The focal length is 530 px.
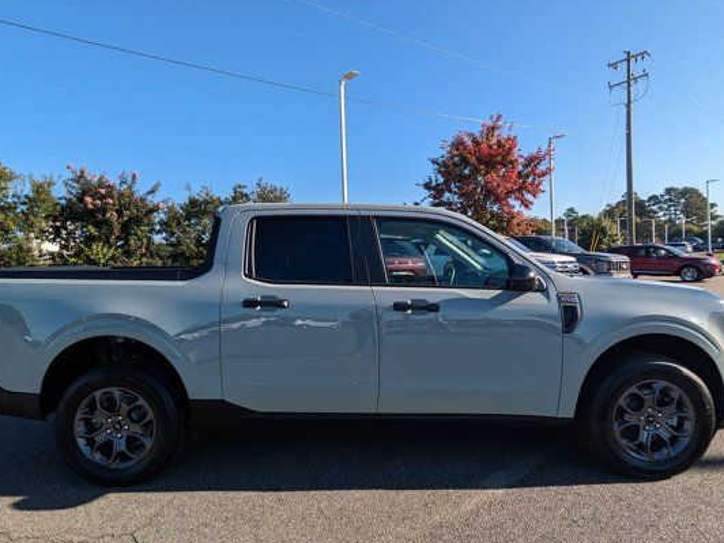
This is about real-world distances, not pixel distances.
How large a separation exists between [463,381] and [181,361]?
1.83 m

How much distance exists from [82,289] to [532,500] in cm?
315

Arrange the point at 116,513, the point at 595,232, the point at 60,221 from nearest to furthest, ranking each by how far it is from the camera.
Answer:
the point at 116,513 → the point at 60,221 → the point at 595,232

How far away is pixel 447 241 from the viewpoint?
373 cm

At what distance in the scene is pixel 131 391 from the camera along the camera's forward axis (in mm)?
3492

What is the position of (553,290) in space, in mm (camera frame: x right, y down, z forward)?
(1249, 124, 3487)

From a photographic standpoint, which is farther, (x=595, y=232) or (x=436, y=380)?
(x=595, y=232)

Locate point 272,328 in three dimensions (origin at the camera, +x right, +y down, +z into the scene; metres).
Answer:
(-0.57, 0.37, 3.43)

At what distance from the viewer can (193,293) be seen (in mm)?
3501

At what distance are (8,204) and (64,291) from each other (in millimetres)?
12202

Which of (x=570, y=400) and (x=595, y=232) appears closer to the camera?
(x=570, y=400)

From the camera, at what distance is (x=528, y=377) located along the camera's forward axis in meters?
3.44

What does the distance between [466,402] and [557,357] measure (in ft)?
2.13

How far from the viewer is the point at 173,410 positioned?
11.4 ft

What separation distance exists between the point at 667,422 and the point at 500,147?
2243 cm

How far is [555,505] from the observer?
3.15 meters

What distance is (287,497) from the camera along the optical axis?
3.31m

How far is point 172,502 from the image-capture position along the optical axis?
3272 mm

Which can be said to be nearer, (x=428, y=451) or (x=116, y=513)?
(x=116, y=513)

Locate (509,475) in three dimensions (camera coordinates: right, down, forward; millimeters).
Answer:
(981, 1356, 3556)

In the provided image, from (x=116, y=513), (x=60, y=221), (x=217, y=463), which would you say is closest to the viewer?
(x=116, y=513)

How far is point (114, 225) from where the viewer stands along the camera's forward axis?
1465 centimetres

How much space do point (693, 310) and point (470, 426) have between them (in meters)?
1.63
